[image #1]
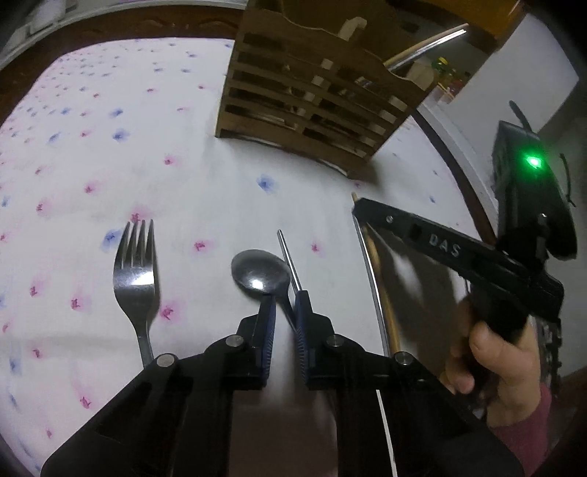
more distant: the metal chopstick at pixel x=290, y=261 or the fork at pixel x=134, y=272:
the metal chopstick
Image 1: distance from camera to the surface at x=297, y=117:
16 cm
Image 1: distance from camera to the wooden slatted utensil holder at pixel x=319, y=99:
14 cm
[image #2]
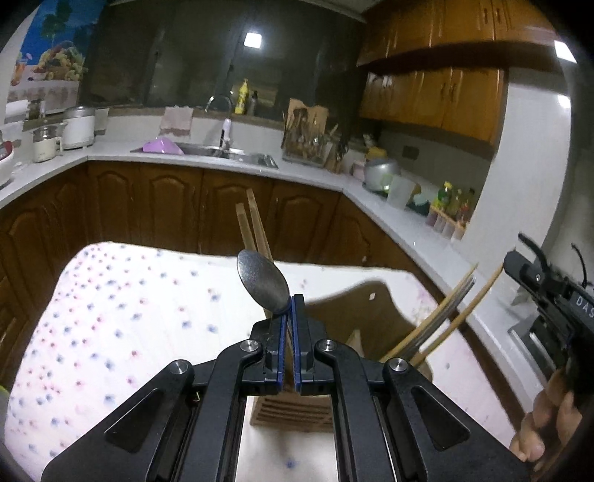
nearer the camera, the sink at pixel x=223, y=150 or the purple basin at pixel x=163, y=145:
the purple basin
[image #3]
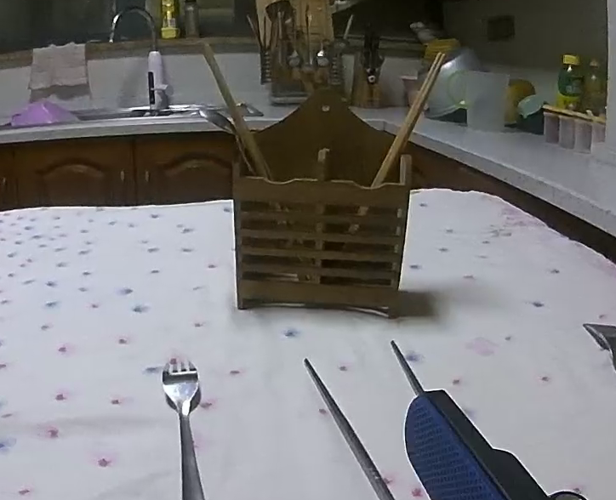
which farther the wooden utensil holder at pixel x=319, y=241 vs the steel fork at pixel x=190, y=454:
the wooden utensil holder
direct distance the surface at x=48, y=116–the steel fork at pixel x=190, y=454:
145 cm
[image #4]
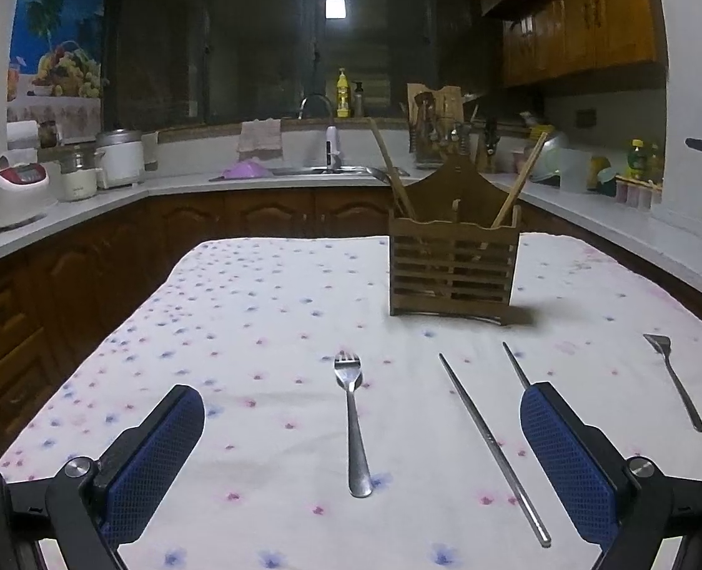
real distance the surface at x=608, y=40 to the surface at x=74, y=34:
252 cm
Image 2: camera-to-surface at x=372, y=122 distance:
163 cm
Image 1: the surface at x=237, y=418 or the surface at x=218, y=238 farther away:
the surface at x=218, y=238
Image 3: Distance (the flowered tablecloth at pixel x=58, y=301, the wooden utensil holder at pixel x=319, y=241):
24 cm
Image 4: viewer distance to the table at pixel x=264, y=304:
48 cm
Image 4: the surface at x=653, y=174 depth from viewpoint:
101 cm
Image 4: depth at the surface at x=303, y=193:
141 cm
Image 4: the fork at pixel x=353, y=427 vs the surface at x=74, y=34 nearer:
the fork at pixel x=353, y=427
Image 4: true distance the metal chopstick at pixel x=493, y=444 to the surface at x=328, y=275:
37 cm
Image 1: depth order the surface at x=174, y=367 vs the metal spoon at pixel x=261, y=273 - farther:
the metal spoon at pixel x=261, y=273
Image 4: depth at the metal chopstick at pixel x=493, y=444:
25 cm
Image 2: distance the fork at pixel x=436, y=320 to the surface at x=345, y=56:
199 cm
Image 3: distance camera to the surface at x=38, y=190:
133 cm
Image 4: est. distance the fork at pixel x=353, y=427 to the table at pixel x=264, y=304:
24 cm
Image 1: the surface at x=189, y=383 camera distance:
6 cm
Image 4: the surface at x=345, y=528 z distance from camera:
19 cm
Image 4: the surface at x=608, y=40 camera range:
85 cm
